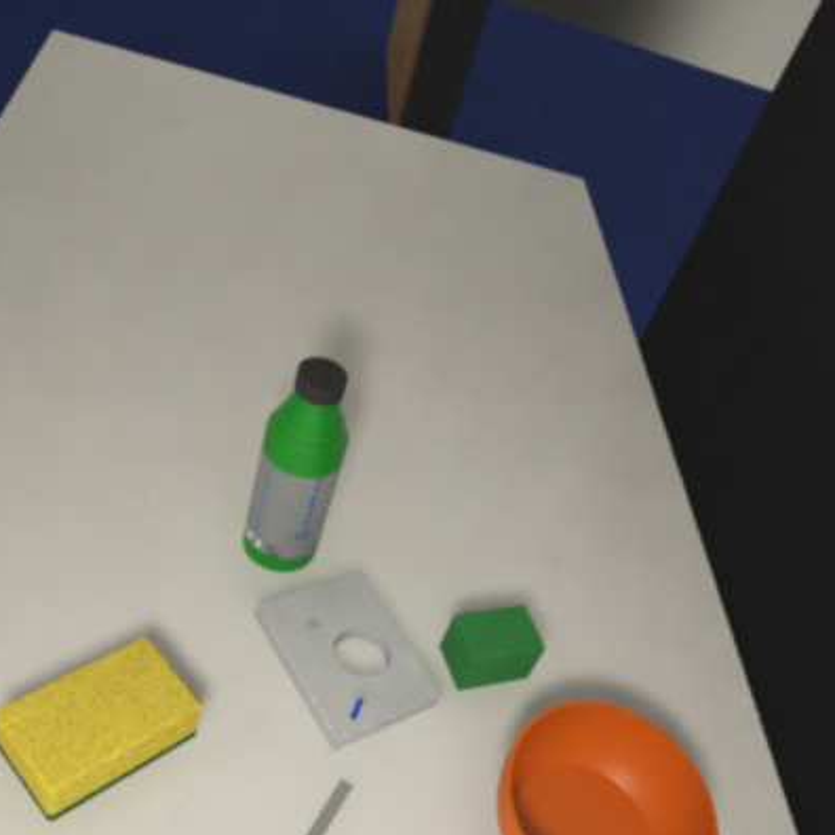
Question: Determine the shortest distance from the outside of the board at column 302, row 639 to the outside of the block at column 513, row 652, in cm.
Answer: 1.9

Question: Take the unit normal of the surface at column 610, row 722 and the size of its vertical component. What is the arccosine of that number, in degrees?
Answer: 83

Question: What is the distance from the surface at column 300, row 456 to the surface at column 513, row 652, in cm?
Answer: 18.8

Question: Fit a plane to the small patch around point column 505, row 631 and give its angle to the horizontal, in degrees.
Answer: 0

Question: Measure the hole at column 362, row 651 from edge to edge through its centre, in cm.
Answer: 3.8

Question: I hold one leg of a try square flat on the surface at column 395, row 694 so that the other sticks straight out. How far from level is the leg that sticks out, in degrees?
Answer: 90

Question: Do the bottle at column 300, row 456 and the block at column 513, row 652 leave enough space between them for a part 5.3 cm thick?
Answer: Yes.

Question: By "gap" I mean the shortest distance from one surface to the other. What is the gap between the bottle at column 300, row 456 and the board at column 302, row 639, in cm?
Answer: 2.4

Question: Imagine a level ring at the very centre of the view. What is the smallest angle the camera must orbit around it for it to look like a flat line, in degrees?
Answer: 39

